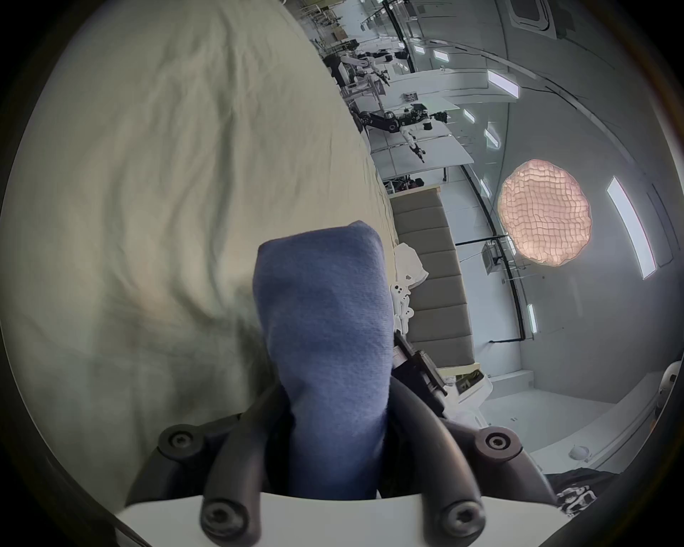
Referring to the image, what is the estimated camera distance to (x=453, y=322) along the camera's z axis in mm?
921

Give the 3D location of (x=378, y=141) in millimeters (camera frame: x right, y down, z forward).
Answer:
(709, -2597, 3358)

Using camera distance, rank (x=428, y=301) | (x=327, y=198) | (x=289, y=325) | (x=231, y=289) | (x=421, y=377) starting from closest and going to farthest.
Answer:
(x=289, y=325) < (x=231, y=289) < (x=421, y=377) < (x=327, y=198) < (x=428, y=301)

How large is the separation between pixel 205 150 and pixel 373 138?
14.208ft

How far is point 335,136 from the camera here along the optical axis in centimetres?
42.9

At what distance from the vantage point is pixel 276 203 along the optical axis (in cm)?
19.1

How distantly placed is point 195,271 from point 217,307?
28mm

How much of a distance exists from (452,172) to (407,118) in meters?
6.514

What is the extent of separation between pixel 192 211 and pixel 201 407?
123 mm

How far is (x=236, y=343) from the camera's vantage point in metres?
0.124

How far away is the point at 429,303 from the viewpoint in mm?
1007

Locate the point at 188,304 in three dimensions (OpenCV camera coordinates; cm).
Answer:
(-9.0, 1.8, 9.6)

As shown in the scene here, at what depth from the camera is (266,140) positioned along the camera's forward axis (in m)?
0.181

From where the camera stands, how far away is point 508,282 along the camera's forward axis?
4914 millimetres

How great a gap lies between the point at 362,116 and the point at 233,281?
2.897 metres

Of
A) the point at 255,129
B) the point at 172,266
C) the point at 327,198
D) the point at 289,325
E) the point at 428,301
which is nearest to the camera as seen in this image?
the point at 289,325

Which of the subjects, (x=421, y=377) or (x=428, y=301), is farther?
(x=428, y=301)

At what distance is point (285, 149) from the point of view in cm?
21.5

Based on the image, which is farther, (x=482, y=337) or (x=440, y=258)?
(x=482, y=337)

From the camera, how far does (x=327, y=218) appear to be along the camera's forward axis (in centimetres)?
30.7

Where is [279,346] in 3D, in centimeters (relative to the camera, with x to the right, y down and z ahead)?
(-2.1, 2.4, 6.3)

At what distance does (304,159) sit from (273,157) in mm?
83

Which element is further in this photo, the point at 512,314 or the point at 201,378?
the point at 512,314
